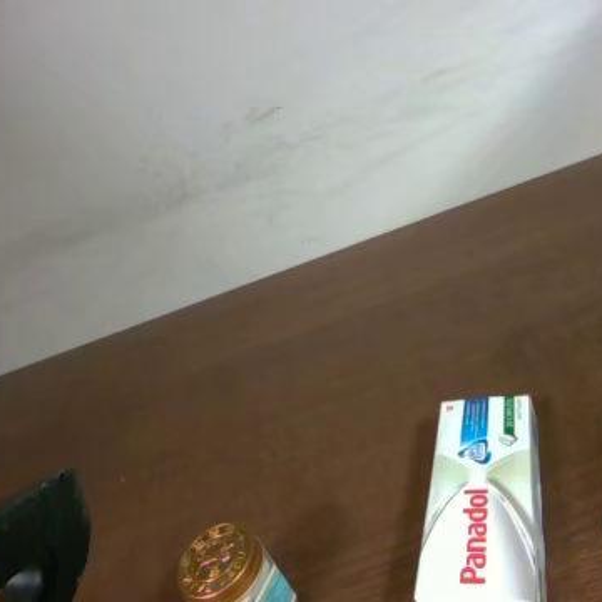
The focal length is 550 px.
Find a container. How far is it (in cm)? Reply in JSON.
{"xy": [228, 571], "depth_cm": 22.9}
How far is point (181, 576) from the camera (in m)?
0.240
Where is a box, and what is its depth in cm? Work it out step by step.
Pixel: (480, 550)
Endpoints: (428, 498), (539, 498)
Size in the image = 539 - 428 = 111 px
Real size ≈ 5.1 cm
Distance = focal length × real size / size in the image = 550 × 5.1 / 111 = 25.3 cm
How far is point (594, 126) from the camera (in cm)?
59.5
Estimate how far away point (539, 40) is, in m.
0.551
